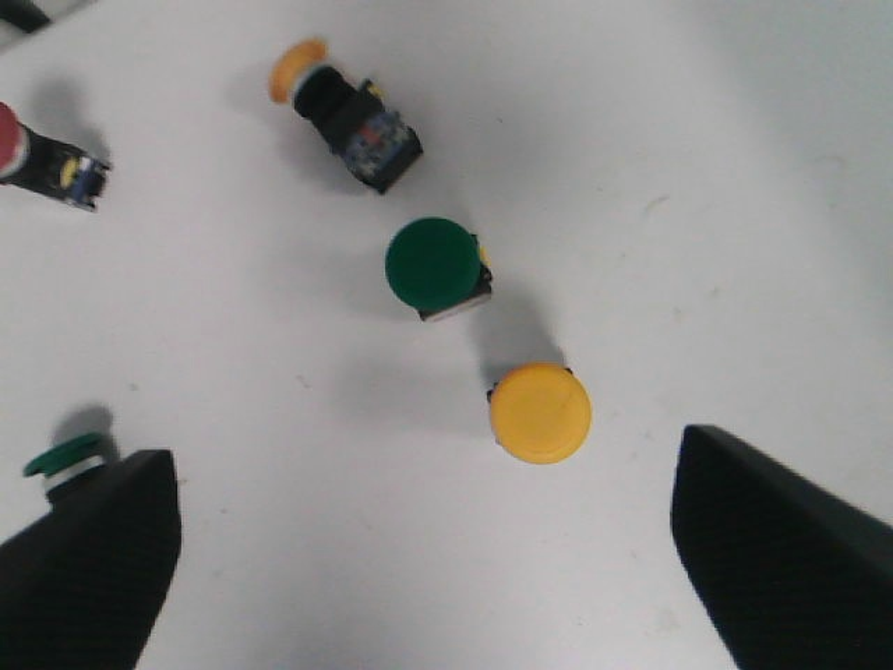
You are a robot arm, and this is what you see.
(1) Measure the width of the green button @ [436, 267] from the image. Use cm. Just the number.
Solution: 4.0
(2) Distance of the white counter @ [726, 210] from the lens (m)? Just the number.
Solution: 0.338
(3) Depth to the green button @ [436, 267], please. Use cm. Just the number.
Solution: 28.0
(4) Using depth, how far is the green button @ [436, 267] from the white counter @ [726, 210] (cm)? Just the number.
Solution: 15.7
